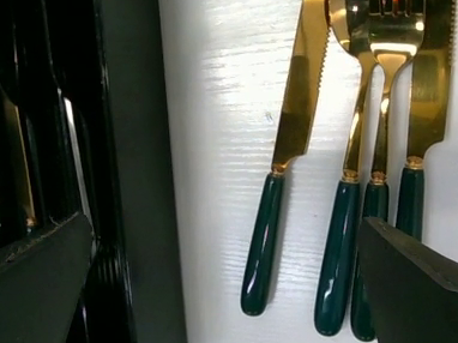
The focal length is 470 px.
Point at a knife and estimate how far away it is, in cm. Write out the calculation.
Position in the image: (303, 84)
Edge pixels: (280, 120), (310, 127)
Size in the image = √((310 - 280)² + (127 - 120)²) = 31 px
Actual size ≈ 1.5 cm
Depth = focal length · actual size / size in the image = 470 · 1.5 / 31 = 22.7 cm
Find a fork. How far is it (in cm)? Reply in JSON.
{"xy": [396, 1], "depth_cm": 19.8}
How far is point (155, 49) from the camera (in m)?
0.25
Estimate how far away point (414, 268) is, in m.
0.10
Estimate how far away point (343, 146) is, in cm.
22.9
